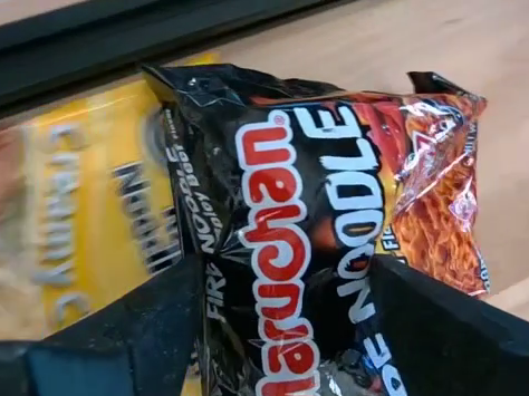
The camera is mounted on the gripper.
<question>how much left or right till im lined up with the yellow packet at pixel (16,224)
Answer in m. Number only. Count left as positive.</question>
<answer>0.075</answer>
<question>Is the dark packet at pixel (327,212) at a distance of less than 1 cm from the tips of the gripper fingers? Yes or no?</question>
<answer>no</answer>
